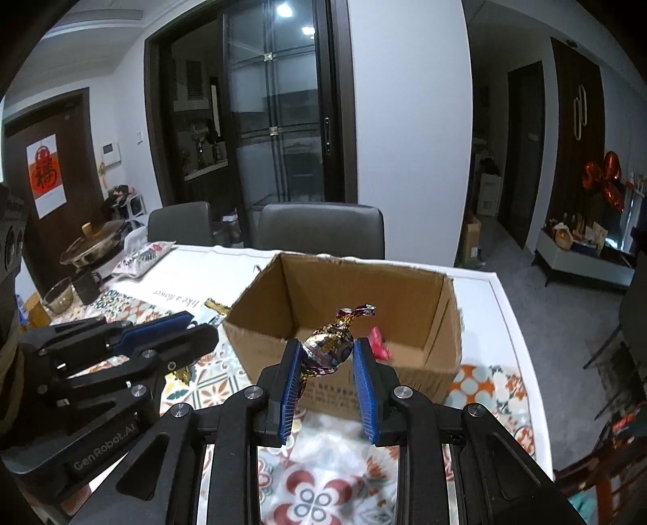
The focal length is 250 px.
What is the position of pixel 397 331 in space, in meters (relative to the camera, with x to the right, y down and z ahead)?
(0.105, 0.080, 0.358)

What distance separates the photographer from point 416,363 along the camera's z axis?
0.34m

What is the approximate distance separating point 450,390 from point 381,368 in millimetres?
289

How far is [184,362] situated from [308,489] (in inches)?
9.05

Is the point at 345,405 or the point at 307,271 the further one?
the point at 307,271

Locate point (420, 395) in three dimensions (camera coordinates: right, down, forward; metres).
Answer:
(0.032, 0.040, 0.074)

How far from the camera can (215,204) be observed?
2.30 metres

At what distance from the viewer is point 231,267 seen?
625mm

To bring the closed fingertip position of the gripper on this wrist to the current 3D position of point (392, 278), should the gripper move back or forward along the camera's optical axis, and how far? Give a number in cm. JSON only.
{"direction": "forward", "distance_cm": 17.8}

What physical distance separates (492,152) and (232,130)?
10.712ft

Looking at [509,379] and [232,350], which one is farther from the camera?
[232,350]

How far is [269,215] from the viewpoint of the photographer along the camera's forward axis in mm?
707

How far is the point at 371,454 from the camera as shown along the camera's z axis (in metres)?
0.24

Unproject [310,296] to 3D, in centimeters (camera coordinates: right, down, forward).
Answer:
(-2.5, 2.7, 37.1)

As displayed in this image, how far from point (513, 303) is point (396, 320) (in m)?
1.68

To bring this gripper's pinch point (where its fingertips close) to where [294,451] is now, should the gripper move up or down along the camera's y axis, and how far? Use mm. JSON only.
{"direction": "down", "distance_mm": 177}

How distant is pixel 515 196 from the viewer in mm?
2214

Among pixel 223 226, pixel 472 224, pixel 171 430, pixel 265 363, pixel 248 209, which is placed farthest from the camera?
pixel 223 226

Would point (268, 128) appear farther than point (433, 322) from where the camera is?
Yes

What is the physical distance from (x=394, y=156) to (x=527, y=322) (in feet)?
4.53

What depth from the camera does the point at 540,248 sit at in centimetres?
166.1

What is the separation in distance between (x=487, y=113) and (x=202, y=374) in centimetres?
415.9

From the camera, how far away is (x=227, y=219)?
92.68 inches

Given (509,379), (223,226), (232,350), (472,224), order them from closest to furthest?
1. (509,379)
2. (232,350)
3. (472,224)
4. (223,226)

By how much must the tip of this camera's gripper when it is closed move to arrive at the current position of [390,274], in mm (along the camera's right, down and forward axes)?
(78, -41, 177)

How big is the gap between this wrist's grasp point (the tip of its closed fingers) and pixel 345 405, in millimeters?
166

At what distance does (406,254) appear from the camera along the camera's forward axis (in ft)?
4.62
